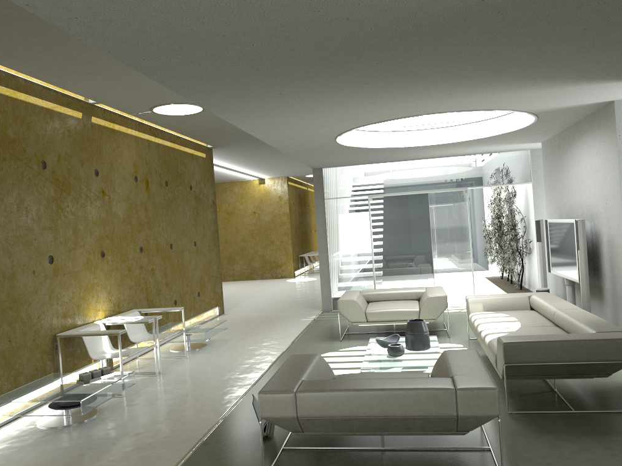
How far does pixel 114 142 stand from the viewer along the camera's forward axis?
7200 mm

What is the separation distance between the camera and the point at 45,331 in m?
5.59

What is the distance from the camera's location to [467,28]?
3238 millimetres

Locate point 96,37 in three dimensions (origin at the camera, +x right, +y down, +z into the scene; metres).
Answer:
(-1.16, -1.06, 2.95)

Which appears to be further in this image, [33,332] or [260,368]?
[260,368]

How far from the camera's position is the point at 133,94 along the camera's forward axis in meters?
6.43

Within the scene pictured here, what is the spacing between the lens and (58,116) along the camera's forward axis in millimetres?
6049

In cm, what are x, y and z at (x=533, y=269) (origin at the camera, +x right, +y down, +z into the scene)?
(407, 67, 1004)

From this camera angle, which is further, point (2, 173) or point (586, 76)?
point (2, 173)

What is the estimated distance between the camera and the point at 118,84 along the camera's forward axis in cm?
596

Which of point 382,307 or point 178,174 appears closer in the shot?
point 382,307

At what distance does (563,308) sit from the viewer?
222 inches

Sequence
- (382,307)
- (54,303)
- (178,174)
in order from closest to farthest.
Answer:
1. (54,303)
2. (382,307)
3. (178,174)

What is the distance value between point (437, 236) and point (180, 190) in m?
4.62

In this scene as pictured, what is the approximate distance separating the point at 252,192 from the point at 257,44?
14.8 metres

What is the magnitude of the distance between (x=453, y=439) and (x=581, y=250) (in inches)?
128

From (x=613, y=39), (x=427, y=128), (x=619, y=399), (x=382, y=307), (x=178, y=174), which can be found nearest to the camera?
(x=613, y=39)

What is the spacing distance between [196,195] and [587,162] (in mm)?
6332

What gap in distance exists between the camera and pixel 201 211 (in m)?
10.1

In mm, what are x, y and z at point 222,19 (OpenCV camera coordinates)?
(-457, -1105, 2832)

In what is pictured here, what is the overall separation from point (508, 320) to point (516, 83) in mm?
2634

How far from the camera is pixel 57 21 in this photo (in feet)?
8.90

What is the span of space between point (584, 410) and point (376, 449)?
1765 mm
